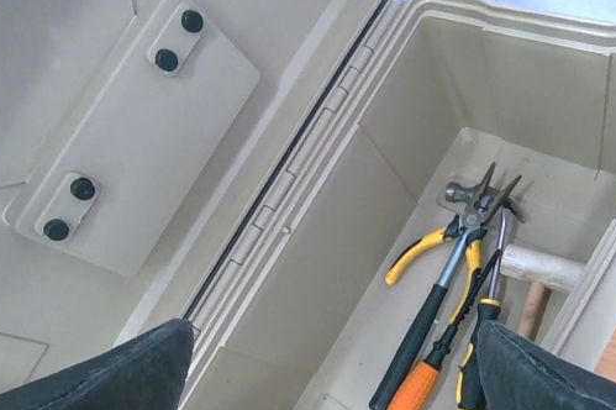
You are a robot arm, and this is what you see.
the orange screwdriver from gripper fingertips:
0.304 m
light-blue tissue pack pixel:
not in the image
